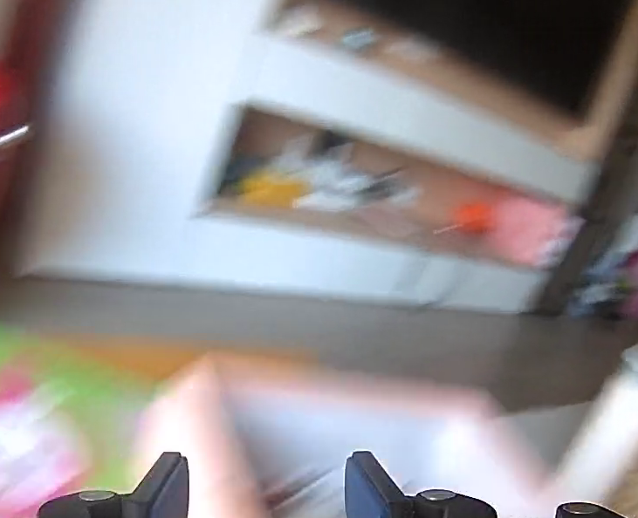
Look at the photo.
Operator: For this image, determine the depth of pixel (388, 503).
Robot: 0.10 m
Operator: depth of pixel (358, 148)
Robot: 2.34 m
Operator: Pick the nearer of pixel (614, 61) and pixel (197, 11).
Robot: pixel (197, 11)
